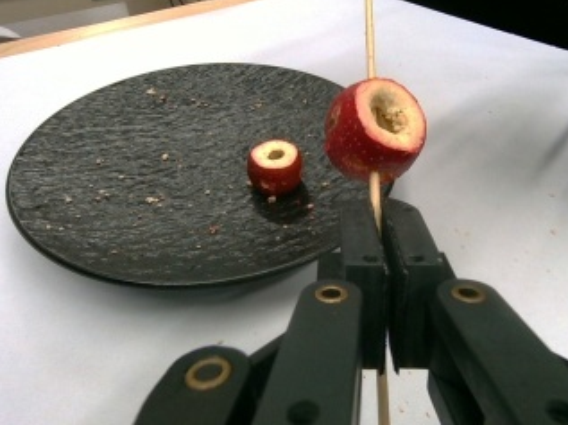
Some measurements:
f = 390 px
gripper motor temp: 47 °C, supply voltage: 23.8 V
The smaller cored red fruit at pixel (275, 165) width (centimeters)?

roughly 3 cm

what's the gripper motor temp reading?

47 °C

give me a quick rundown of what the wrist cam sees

A black gripper is holding a thin wooden stick with a hollowed-out red fruit on it. Behind it, a smaller cored red fruit sits on a dark, textured round plate with crumbs scattered over it. The plate is on a white surface.

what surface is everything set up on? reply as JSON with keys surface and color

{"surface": "tabletop", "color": "white"}

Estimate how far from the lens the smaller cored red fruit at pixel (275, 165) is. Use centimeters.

roughly 20 cm

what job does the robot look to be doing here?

Skewering cored red fruit on a stick

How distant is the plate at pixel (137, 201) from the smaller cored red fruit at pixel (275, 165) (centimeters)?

roughly 7 cm

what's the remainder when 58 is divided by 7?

The remainder is 2, since 7 times 8 is 56.

